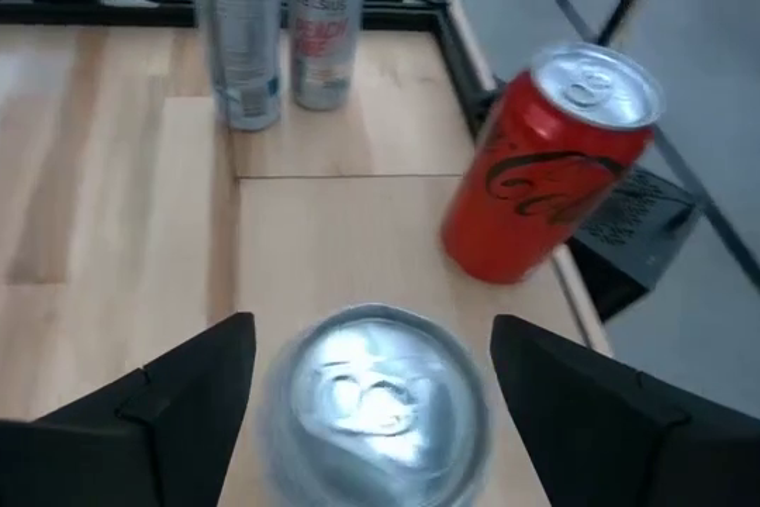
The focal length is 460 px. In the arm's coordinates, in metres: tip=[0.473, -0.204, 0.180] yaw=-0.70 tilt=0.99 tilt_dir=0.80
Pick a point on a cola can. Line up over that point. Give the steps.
Cola can: at (546, 161)
Going straight down, the gripper lands at: (318, 475)
Offset right in the image ≈ 0.080 m
Offset up in the image ≈ 0.095 m
Image right, in the arm's axes = (cos(yaw), sin(yaw)) = (cos(-0.70), sin(-0.70)) = (0.765, -0.644)
Image up, in the arm's axes = (-sin(yaw), cos(yaw)) = (0.644, 0.765)
Move = offset right * image right + offset up * image up = 0.080 * (0.765, -0.644) + 0.095 * (0.644, 0.765) = (0.122, 0.021) m
Target = tip + move = (0.473, -0.204) + (0.122, 0.021) = (0.595, -0.183) m
Distance to move = sqrt(0.122^2 + 0.021^2) = 0.124 m
Lined up before moving (within 0.02 m)? 0.124 >= 0.02, so no
